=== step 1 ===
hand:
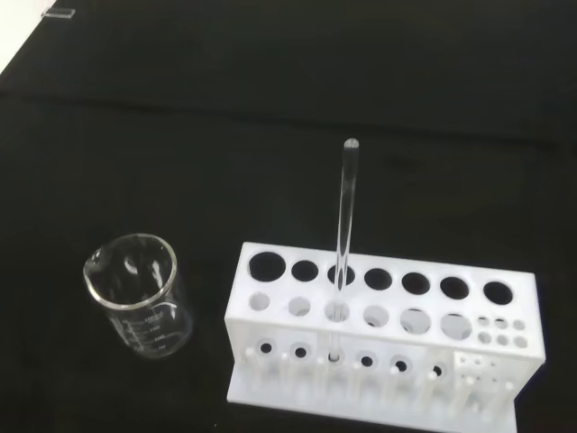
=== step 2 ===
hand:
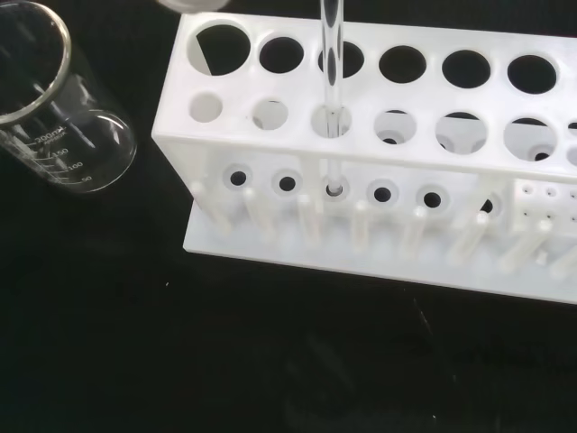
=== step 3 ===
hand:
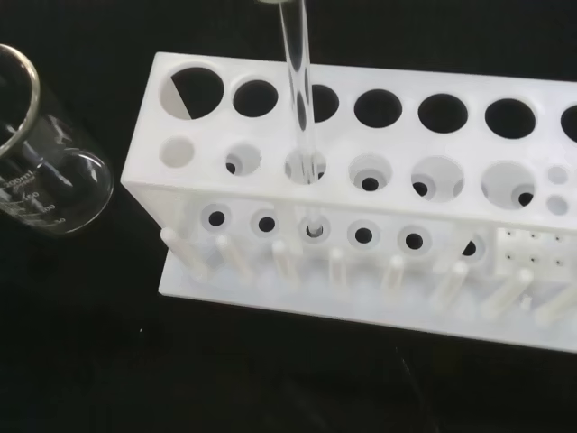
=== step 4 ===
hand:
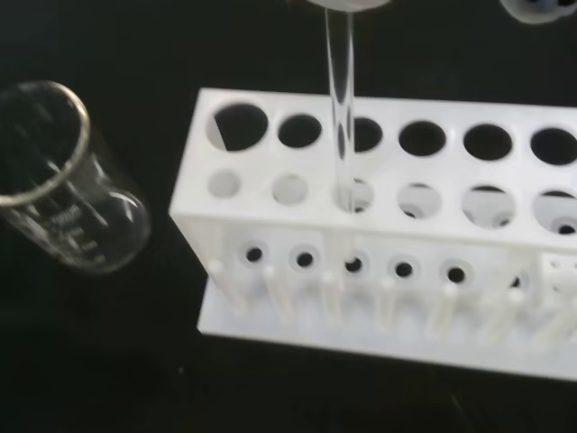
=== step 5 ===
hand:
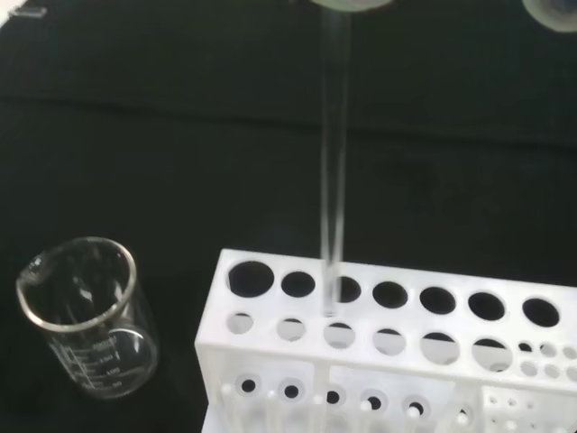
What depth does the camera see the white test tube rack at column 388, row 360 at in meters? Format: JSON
{"estimate_m": 0.305}
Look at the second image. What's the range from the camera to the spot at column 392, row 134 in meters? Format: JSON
{"estimate_m": 0.335}
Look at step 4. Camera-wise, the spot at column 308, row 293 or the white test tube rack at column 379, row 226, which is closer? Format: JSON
{"estimate": "white test tube rack at column 379, row 226"}
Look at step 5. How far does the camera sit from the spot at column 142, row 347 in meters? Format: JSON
{"estimate_m": 0.372}
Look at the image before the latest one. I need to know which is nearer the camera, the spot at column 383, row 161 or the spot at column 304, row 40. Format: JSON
{"estimate": "spot at column 383, row 161"}
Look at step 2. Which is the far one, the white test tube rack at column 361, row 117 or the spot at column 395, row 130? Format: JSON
{"estimate": "spot at column 395, row 130"}
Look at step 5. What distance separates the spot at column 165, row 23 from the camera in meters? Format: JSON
{"estimate_m": 0.725}
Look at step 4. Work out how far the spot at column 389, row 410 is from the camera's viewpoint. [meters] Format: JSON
{"estimate_m": 0.282}
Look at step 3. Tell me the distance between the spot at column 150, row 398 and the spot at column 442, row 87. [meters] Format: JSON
{"estimate_m": 0.215}
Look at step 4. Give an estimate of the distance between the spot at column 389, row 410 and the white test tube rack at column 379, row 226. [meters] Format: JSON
{"estimate_m": 0.108}
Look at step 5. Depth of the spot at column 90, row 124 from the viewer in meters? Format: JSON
{"estimate_m": 0.584}
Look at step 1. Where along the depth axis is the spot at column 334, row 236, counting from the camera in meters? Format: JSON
{"estimate_m": 0.555}
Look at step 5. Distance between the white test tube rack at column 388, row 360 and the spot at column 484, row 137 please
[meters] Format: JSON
{"estimate_m": 0.346}
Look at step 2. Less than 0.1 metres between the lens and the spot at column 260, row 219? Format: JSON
{"estimate": false}
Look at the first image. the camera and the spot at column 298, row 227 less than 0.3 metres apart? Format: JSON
{"estimate": false}
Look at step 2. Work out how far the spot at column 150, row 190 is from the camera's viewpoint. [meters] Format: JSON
{"estimate_m": 0.339}
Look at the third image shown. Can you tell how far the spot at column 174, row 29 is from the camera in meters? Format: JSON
{"estimate_m": 0.384}
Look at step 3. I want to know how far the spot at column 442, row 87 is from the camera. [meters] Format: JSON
{"estimate_m": 0.249}
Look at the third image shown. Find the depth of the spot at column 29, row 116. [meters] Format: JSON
{"estimate_m": 0.251}
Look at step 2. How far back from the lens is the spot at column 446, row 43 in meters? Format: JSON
{"estimate_m": 0.255}
